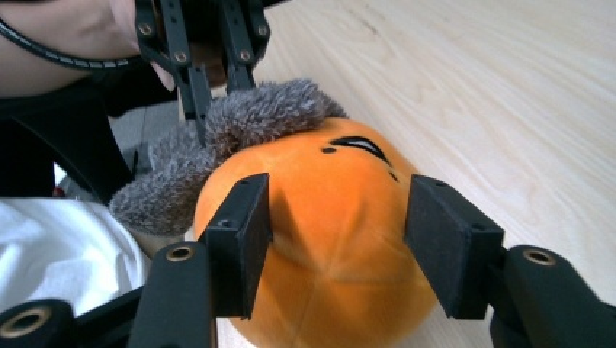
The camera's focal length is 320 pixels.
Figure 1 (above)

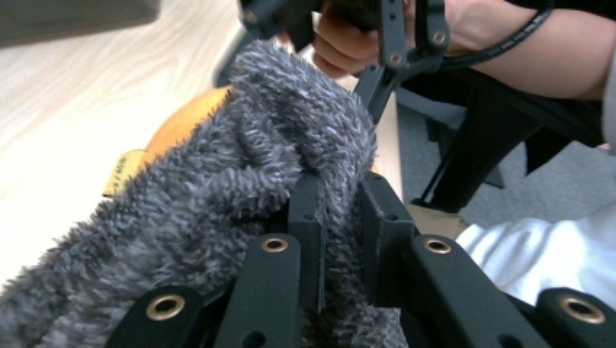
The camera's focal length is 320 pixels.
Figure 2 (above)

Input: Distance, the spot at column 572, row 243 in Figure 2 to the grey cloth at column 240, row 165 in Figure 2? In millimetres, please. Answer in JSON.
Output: {"value_mm": 366}
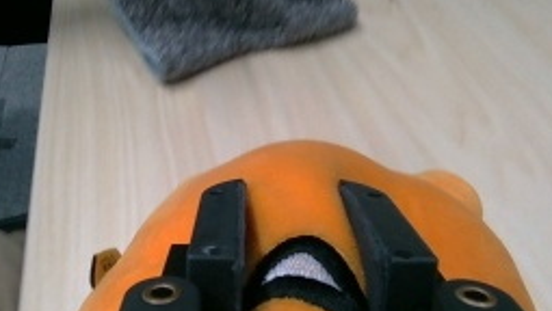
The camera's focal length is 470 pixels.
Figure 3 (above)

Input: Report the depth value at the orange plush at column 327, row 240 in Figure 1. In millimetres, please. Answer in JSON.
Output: {"value_mm": 96}
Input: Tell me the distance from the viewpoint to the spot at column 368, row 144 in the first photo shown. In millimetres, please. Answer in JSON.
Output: {"value_mm": 140}
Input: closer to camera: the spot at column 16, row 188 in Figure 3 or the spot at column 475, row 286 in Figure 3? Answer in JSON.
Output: {"value": "spot at column 475, row 286 in Figure 3"}
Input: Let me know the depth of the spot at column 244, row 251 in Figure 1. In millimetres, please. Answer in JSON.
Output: {"value_mm": 70}
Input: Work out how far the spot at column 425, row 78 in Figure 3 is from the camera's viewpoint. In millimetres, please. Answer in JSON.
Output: {"value_mm": 298}
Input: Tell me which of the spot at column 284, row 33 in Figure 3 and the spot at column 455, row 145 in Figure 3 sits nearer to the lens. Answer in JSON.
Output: {"value": "spot at column 455, row 145 in Figure 3"}
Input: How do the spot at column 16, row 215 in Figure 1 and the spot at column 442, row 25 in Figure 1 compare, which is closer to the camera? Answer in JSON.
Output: {"value": "spot at column 16, row 215 in Figure 1"}
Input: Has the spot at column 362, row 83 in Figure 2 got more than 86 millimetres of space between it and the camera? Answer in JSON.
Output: {"value": true}
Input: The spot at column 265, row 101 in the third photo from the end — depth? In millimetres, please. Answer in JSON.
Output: {"value_mm": 145}
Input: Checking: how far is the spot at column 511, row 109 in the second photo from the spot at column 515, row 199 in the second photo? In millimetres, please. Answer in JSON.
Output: {"value_mm": 1169}
